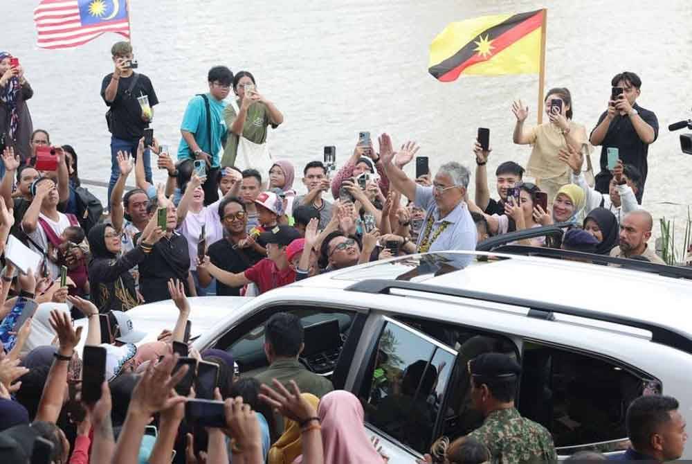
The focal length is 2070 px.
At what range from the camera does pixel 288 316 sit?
894 centimetres

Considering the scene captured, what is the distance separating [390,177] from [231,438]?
8.00 m

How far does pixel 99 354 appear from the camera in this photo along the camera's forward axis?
6842 millimetres

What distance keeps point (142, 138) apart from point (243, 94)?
121 cm

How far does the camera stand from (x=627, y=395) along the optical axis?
752cm

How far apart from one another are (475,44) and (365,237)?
7.80m

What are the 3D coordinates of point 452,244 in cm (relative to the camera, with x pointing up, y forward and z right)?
(-7, 1276, 66)

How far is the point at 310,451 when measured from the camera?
6884 millimetres

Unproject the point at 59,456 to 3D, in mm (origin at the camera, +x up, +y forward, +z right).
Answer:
(-787, 7245, -1006)

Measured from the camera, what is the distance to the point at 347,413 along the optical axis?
7.53 meters

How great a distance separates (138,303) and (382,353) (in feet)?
21.6

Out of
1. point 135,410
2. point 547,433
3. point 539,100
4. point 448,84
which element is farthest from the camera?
point 448,84

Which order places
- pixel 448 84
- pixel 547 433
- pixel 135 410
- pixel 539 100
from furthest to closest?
pixel 448 84
pixel 539 100
pixel 547 433
pixel 135 410

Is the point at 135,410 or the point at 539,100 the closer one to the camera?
the point at 135,410

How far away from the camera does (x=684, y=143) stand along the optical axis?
1487 cm

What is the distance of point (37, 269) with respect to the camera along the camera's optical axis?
509 inches

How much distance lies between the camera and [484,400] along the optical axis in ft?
25.0

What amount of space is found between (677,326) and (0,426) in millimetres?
2519

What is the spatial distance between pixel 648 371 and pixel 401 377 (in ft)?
4.85

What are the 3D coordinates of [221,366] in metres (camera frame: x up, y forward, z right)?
(-0.55, 8.42, -0.51)

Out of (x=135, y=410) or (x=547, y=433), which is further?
(x=547, y=433)

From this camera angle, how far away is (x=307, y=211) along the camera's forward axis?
15.7 metres
